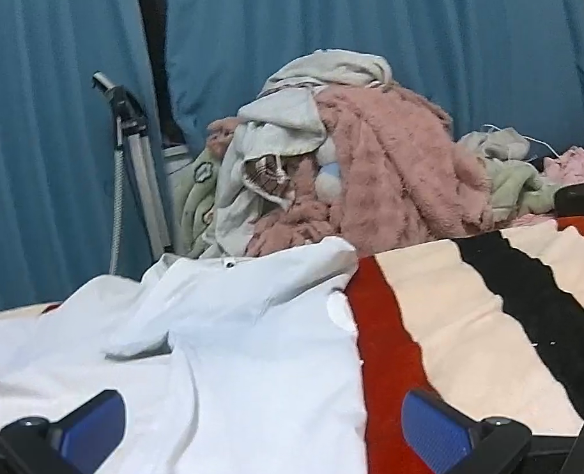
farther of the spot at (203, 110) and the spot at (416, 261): the spot at (203, 110)
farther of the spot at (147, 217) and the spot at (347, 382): the spot at (147, 217)
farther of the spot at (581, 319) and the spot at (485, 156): the spot at (485, 156)
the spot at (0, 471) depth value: 7.0 cm
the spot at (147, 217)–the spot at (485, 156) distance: 105.0 cm
